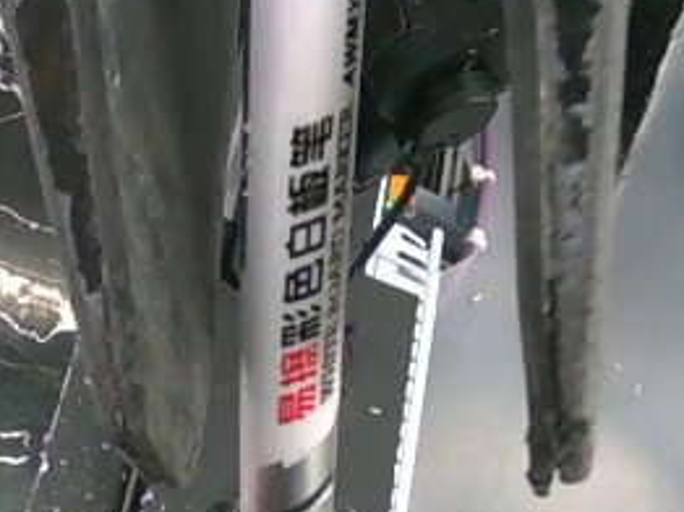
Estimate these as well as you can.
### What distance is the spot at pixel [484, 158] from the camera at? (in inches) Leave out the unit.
23.2

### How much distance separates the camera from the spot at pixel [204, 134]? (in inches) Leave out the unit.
4.4

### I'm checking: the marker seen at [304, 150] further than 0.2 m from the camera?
no

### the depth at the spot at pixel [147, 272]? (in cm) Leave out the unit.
8.9

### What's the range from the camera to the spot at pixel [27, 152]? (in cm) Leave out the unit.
43.8

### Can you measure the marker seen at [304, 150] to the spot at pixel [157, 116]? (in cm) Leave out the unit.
1.4

